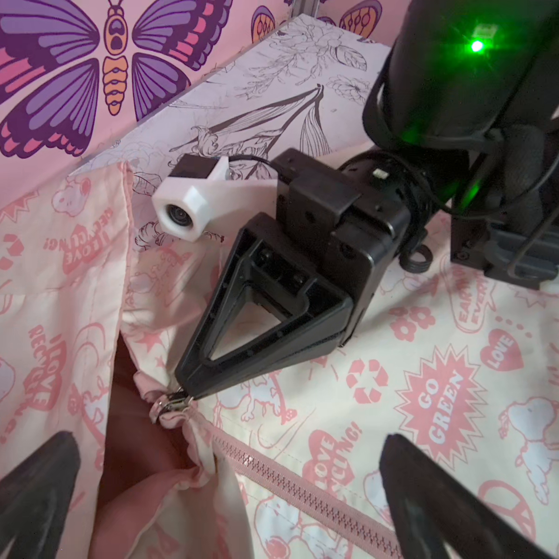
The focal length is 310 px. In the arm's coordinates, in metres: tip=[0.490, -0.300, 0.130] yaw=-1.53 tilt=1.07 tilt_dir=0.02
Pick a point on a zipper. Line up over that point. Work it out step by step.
Zipper: at (346, 521)
Where the gripper would land: (227, 474)
Gap right in the picture ≈ 0.069 m
Gap up in the picture ≈ -0.020 m
Picture right, in the arm's axes = (cos(yaw), sin(yaw)) = (cos(-1.53), sin(-1.53)) = (0.041, -0.999)
Picture up, in the arm's axes = (-sin(yaw), cos(yaw)) = (0.999, 0.041)
Move = gap right × picture right + gap up × picture up = 0.069 × (0.041, -0.999) + (-0.020) × (0.999, 0.041) = (-0.017, -0.070) m
Goal = tip + move = (0.490, -0.300) + (-0.017, -0.070) = (0.473, -0.370) m
Length of the move = √((-0.017)² + (-0.070)²) = 0.072 m
Lined up before the move (within 0.02 m)? 0.072 ≥ 0.02, so no
